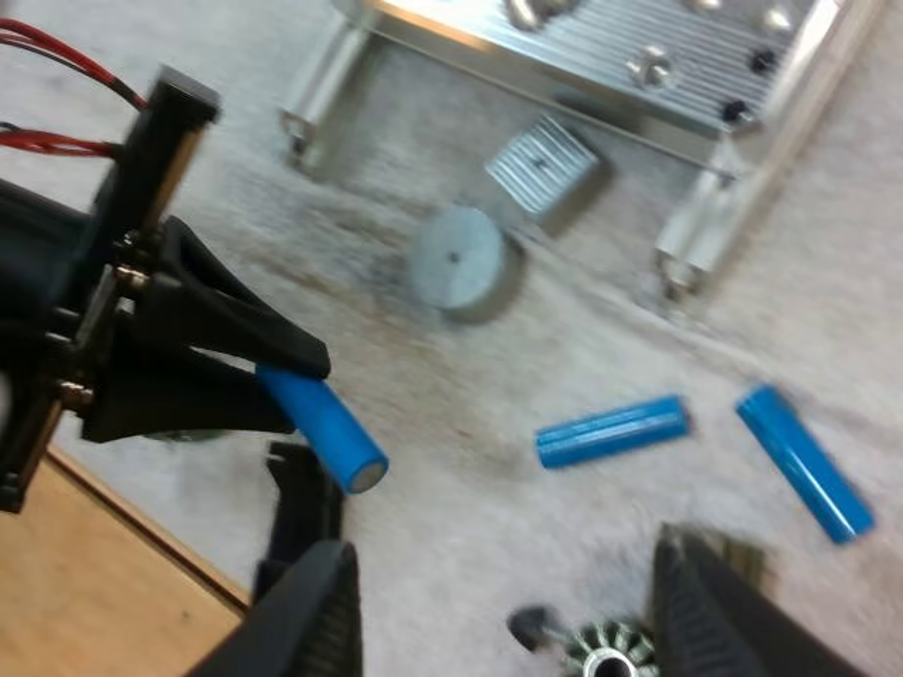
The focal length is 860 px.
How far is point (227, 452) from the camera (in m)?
0.46
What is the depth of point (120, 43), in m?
0.57
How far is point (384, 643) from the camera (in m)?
0.40
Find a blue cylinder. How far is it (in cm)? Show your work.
Position in the image: (828, 497)
Endpoints: (787, 477), (822, 450)
Size in the image = sqrt((822 - 787)^2 + (477 - 450)^2) = 44 px
Physical size: about 1.7 cm
Depth = focal length * physical size / size in the image = 860 * 1.7 / 44 = 33.2 cm
